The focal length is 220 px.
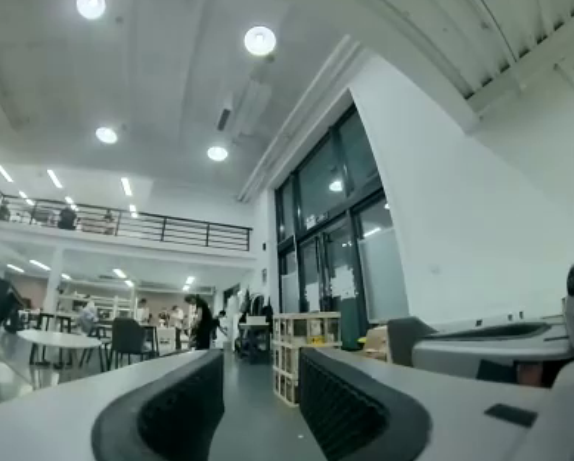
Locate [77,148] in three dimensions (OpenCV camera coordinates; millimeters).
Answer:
(-5619, -2335, 4361)

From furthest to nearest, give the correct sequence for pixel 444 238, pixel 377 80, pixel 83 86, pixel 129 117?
pixel 129 117 > pixel 83 86 > pixel 377 80 > pixel 444 238

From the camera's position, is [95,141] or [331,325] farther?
[95,141]

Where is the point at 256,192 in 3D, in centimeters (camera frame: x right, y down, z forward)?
(-91.5, -113.6, 656.8)

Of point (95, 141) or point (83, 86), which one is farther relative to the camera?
point (95, 141)

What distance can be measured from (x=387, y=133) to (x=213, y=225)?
4849mm

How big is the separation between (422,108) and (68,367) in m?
5.450

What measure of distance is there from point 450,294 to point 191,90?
5.631 metres

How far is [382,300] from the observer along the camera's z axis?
9.473 ft

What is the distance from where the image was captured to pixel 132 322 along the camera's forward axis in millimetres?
1997

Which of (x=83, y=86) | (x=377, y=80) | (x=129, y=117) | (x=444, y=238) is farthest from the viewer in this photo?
(x=129, y=117)

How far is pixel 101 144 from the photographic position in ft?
15.499

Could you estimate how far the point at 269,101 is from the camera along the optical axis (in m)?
4.584

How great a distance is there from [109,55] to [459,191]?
605.1 cm

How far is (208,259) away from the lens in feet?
18.053

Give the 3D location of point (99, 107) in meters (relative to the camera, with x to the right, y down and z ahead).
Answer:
(-4.349, -3.025, 3.844)

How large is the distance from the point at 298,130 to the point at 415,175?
300.9cm

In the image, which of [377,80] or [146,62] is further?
[146,62]

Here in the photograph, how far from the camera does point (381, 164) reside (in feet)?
9.092

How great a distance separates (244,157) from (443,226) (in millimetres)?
5290

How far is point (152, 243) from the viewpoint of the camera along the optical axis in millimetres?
4829

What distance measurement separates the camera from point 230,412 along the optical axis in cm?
157.9

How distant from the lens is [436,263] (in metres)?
2.016
